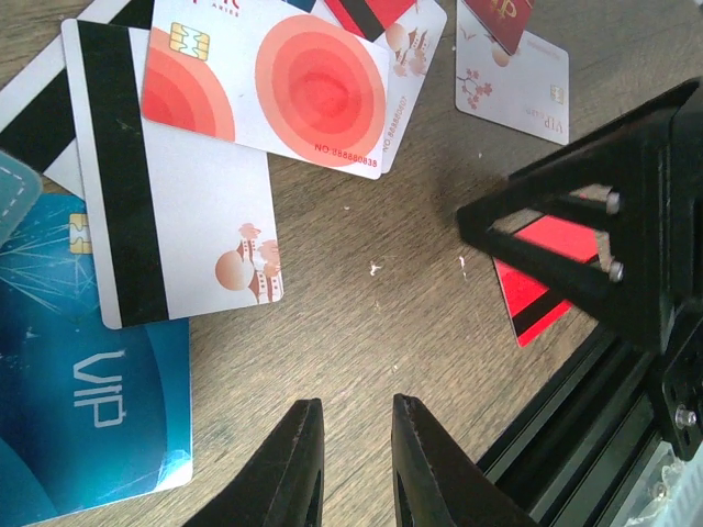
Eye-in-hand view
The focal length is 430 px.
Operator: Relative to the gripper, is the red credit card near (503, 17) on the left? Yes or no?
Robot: no
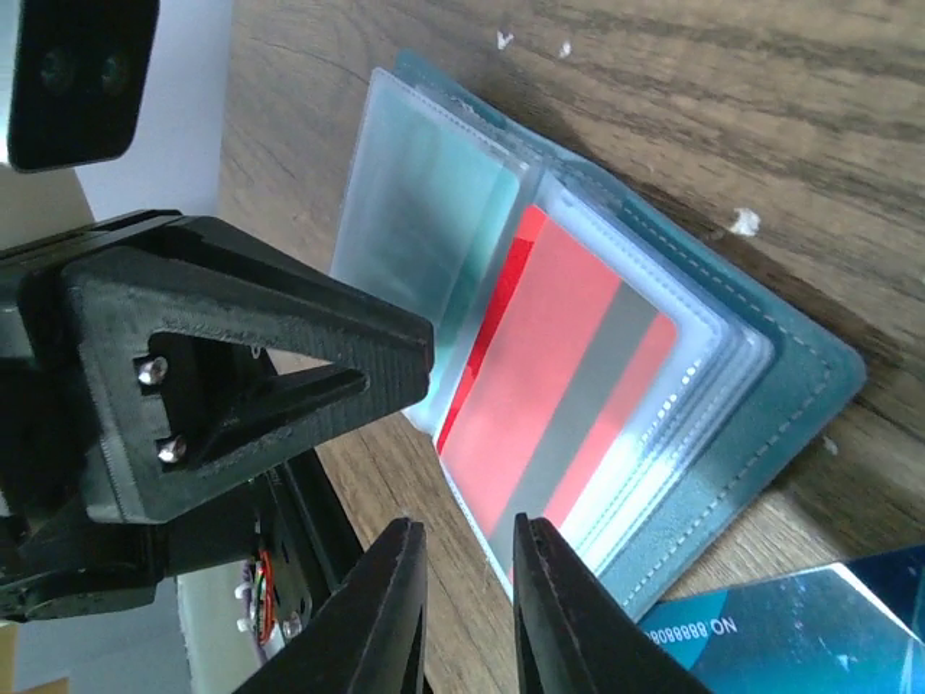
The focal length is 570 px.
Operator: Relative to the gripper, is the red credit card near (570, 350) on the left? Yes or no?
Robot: no
